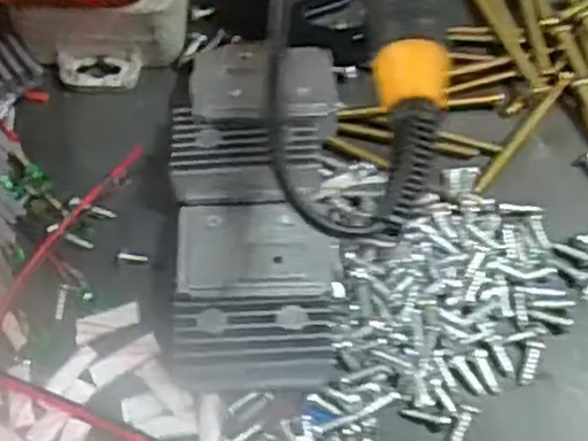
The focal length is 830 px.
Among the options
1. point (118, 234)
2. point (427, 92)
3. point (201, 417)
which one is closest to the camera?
point (427, 92)

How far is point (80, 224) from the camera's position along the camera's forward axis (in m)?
0.262

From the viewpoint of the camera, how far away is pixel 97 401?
0.788 feet

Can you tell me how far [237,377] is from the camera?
0.237m

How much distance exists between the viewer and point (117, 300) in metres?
0.256

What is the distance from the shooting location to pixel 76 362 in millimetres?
245

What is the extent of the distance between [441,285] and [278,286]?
50mm

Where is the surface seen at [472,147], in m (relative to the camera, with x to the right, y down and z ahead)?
(0.059, -0.024, 0.276)

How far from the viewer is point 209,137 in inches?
10.10

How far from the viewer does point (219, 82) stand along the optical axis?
0.267 m

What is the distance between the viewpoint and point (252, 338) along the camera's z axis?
23.8 cm

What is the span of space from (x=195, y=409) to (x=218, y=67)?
110 millimetres

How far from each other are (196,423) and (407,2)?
0.130 meters

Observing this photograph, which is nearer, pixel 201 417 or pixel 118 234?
pixel 201 417

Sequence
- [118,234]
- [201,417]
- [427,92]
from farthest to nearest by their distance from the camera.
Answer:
[118,234] → [201,417] → [427,92]

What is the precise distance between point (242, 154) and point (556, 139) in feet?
0.354

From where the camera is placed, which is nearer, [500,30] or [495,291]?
[495,291]

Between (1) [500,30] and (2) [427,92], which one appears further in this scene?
(1) [500,30]

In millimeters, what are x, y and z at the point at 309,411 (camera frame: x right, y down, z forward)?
(4, 55, 239)

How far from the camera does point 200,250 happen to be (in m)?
0.244

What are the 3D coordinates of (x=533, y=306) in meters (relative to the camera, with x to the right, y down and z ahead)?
(0.073, 0.026, 0.255)

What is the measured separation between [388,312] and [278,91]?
78mm
